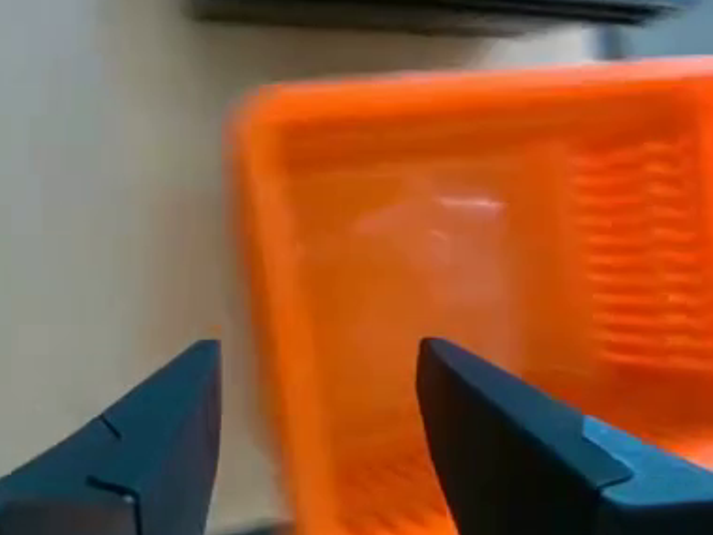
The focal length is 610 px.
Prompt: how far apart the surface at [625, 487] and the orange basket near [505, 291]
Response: I get 0.353 m.

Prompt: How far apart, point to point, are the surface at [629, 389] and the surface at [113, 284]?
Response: I get 0.326 m.

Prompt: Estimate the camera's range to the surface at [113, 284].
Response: About 0.319 m from the camera.

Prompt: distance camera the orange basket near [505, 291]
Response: 0.410 m.

